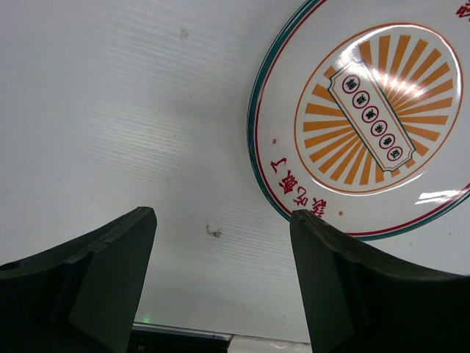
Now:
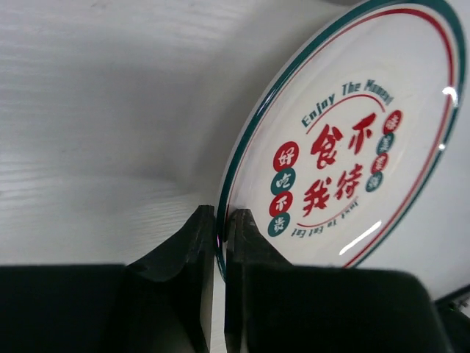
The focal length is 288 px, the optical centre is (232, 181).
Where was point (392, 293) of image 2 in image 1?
on the gripper
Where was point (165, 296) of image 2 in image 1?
on the gripper
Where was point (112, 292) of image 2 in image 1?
on the gripper
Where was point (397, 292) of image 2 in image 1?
on the gripper
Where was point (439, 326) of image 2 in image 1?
on the gripper
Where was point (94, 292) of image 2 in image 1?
on the gripper
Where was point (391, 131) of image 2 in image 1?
out of view
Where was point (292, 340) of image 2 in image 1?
on the gripper
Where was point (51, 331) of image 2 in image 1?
on the gripper
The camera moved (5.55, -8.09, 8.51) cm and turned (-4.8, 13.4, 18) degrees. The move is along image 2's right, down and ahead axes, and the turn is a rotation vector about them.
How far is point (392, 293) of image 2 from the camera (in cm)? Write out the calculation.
In image 1: it moves with the camera, so can't triangulate
Depth ≈ 3.1 cm
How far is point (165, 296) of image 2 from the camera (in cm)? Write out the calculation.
In image 1: it moves with the camera, so can't triangulate
Depth ≈ 4.7 cm
